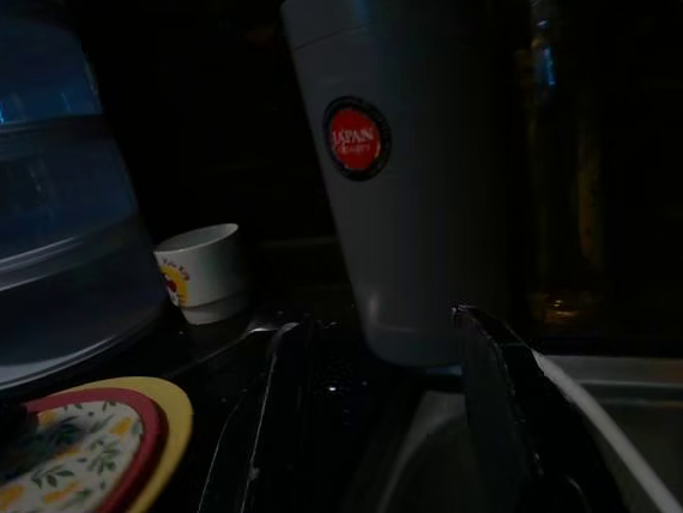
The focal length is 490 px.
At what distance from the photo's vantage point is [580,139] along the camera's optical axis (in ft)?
0.977

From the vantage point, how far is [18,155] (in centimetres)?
39.6

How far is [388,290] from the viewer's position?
1.025 feet

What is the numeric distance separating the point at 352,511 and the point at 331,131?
211 mm

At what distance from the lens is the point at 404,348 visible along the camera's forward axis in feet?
1.063

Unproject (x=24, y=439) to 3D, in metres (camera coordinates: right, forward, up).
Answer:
(-0.207, 0.313, -0.119)

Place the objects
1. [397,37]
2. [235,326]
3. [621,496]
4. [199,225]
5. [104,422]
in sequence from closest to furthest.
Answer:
1. [621,496]
2. [397,37]
3. [104,422]
4. [235,326]
5. [199,225]

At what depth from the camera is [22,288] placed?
408 mm

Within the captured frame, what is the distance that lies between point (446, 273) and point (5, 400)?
383 millimetres

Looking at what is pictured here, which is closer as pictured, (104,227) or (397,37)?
(397,37)

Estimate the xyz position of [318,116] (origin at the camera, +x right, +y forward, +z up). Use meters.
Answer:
(-0.015, 0.290, 0.086)

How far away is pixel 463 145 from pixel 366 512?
0.210 meters

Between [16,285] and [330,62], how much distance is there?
0.325 meters

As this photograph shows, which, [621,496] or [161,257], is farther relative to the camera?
[161,257]

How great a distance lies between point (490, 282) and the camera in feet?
1.022

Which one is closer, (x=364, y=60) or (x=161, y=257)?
(x=364, y=60)

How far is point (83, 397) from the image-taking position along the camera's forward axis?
33.8cm

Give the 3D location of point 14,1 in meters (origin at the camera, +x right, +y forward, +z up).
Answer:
(-0.273, 0.397, 0.213)

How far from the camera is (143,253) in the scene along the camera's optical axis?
49.7cm

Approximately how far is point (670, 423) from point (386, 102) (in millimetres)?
246

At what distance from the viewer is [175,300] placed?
0.469 metres

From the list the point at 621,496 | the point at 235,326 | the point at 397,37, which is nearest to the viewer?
the point at 621,496

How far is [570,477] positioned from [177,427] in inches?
10.76
